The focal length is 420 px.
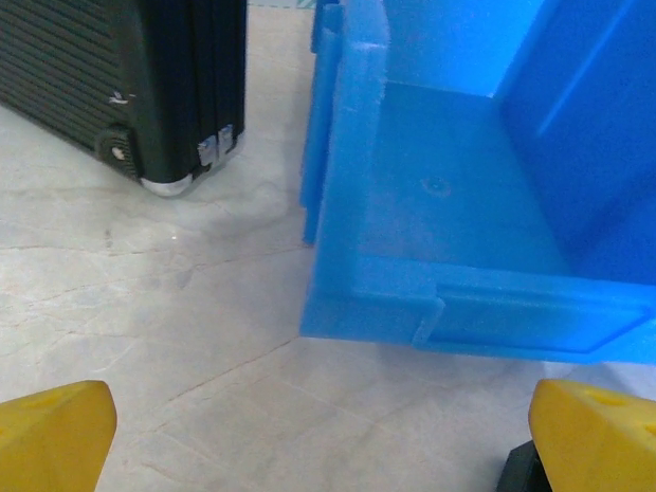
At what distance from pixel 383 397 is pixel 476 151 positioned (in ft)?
0.58

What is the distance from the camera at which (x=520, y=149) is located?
272 millimetres

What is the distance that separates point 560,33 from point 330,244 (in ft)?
0.74

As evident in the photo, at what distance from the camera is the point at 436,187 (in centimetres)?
24.0

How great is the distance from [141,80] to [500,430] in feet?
0.61

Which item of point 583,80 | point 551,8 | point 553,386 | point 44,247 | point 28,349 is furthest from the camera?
point 551,8

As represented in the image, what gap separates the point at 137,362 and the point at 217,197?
0.09 m

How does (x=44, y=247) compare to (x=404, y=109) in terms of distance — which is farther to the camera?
(x=404, y=109)

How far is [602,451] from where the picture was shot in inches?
2.84

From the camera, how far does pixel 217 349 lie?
0.527 feet

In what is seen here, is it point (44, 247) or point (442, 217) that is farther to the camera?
point (442, 217)

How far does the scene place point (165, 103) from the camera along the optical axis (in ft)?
0.51

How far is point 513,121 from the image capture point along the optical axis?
284 mm

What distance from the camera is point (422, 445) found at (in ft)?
0.49

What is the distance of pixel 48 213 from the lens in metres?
0.19

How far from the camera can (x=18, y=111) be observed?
199mm

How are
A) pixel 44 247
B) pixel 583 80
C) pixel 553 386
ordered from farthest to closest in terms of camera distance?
pixel 583 80 > pixel 44 247 > pixel 553 386

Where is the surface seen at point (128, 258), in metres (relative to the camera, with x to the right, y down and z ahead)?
(-0.088, 0.006, 0.179)

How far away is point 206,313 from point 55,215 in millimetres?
88

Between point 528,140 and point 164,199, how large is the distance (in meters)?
0.22

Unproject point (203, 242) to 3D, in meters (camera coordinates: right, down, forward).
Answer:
(-0.058, -0.001, 0.192)

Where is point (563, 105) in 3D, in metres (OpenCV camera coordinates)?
(0.133, -0.079, 0.236)

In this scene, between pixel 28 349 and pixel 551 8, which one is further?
pixel 551 8
